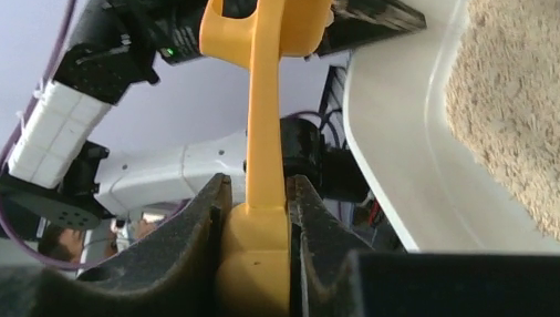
> ok so point (102, 89) and point (105, 159), which one is further away from the camera in this shot
Reply in plain English.
Point (105, 159), I'd say.
> Give the depth of point (420, 23) relative to the camera. Measure in cm. Reply in plain English.
Close to 37.0 centimetres.
> Estimate the camera's range to point (313, 151). Measure in cm. Reply in plain English.
52.2 centimetres, roughly.
> At what distance from the camera does point (536, 159) appear (cm)? Reply in plain English.
About 29.0 centimetres from the camera.
> From this vantage point, how far off is point (228, 253) (cm)? Reply in plain English.
10.6 centimetres from the camera.
> Give the 3D distance separating point (102, 89) and point (420, 23). Measure in cm. Reply in plain English.
26.9 centimetres
> In this picture, how far from the camera is point (407, 101) (cm)? Reply in plain English.
I'd say 38.6 centimetres.
> Point (407, 101) is how far from point (313, 151) (cm)? Reply in plain English.
Roughly 15.7 centimetres.
